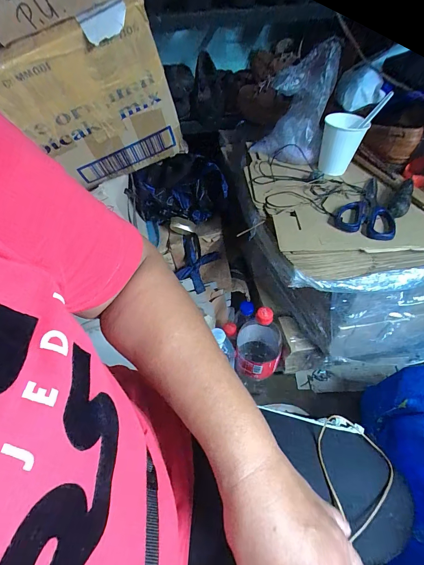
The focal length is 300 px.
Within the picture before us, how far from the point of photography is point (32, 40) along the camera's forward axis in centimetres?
33.9

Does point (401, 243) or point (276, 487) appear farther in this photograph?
point (401, 243)

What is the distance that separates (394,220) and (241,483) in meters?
0.429

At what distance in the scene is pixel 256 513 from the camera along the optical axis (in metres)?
0.194

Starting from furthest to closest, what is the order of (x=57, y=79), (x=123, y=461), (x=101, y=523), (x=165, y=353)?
(x=57, y=79)
(x=165, y=353)
(x=123, y=461)
(x=101, y=523)

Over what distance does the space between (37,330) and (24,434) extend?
0.045 metres

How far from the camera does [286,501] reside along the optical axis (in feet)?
0.655

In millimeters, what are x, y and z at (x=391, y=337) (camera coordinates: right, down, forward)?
(335, 104, 562)

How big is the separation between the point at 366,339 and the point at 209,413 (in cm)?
43.4

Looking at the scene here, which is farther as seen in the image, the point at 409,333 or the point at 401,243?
the point at 409,333

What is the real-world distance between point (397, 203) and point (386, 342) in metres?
0.254

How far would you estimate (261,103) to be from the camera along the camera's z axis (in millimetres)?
690

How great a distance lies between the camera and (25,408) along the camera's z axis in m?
0.120

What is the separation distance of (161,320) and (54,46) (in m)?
0.337

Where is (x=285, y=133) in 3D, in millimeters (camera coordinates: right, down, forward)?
(143, -287, 581)

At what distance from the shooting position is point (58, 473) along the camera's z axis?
122 millimetres

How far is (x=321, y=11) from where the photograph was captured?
646 millimetres

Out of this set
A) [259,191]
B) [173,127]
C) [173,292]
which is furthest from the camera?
[259,191]

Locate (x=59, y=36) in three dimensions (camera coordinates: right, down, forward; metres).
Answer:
(-0.171, -0.276, 0.337)

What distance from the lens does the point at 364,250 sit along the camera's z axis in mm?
428

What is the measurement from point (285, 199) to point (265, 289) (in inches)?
10.02

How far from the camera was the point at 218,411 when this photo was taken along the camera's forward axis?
0.219m

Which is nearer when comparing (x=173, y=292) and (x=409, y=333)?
(x=173, y=292)
